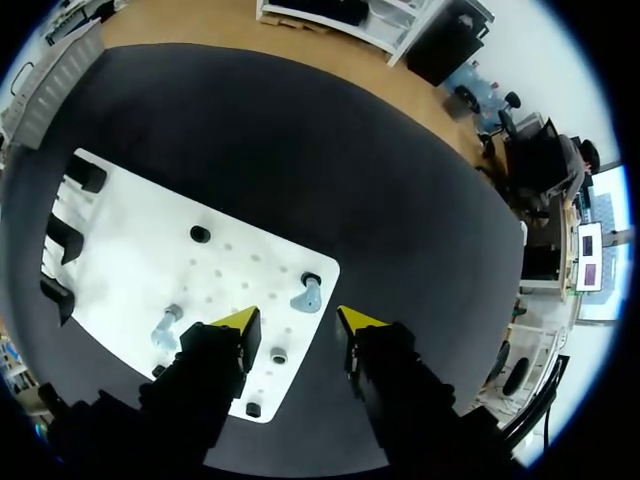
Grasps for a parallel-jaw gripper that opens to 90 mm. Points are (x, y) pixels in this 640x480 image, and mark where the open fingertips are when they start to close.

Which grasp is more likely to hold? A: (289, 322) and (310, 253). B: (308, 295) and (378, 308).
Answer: A

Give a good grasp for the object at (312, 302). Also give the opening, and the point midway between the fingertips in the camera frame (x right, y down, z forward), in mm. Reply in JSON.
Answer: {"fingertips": [[263, 271], [335, 311]], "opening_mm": 57, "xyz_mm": [-4, 40, 137]}

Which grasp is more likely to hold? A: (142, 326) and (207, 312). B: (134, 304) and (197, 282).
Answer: A

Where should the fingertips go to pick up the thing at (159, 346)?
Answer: [[147, 336], [204, 310]]

